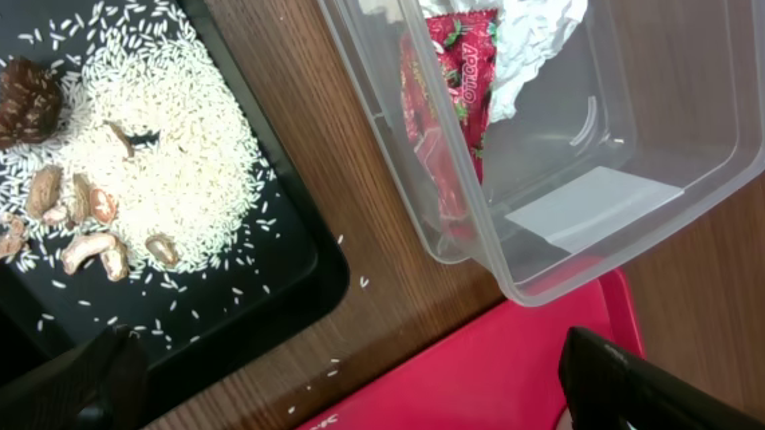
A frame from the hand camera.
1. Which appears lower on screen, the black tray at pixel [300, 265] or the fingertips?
The fingertips are lower in the frame.
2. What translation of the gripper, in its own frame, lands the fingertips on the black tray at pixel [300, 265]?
Using the gripper's own axes, the move from the fingertips to the black tray at pixel [300, 265] is 3.4 cm left, 9.2 cm down and 16.2 cm forward.
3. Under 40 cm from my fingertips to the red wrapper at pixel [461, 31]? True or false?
True.
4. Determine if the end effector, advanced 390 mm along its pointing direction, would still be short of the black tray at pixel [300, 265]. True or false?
False.
